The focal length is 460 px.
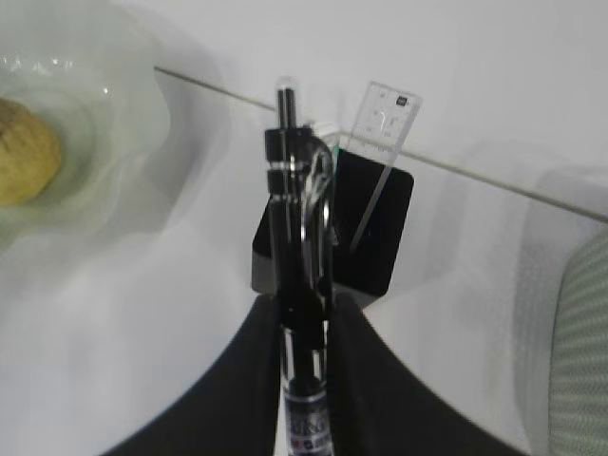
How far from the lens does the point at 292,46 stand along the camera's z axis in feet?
1.328

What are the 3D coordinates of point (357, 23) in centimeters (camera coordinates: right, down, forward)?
(4.6, -16.7, 41.9)

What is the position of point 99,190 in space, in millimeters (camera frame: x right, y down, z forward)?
(-149, -14, 338)

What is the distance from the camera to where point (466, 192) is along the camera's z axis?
375 mm

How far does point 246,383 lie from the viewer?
7.8cm

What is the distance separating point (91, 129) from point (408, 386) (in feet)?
1.137

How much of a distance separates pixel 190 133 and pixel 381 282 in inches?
8.18

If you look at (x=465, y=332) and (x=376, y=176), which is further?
(x=465, y=332)

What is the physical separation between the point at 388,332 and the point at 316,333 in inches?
9.33

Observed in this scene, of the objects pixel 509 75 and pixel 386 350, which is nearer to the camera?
pixel 386 350

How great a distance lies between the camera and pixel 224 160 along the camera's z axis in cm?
36.6

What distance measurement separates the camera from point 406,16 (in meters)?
0.426

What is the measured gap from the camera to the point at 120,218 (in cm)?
34.5

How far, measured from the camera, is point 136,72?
33.8 cm

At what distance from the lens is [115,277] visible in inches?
13.02

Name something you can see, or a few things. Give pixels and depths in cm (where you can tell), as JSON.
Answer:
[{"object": "pen", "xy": [295, 210], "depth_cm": 10.4}, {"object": "clear ruler", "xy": [382, 142]}, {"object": "holder", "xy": [380, 223], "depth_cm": 26.2}]

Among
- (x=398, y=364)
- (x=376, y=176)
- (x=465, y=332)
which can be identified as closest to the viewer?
(x=398, y=364)

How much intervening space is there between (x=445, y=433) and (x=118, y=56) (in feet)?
1.170
